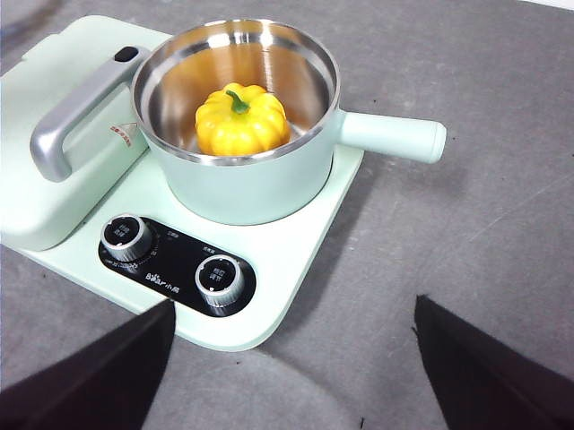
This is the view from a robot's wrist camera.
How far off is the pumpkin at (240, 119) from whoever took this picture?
Maybe 33.1 centimeters.
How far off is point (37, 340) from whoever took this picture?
Maybe 34.1 centimeters.
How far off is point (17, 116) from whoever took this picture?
Maybe 36.0 centimeters.
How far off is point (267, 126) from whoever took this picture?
Maybe 33.1 centimeters.
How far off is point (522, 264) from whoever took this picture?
Maybe 36.7 centimeters.
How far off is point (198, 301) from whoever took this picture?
Maybe 29.6 centimeters.
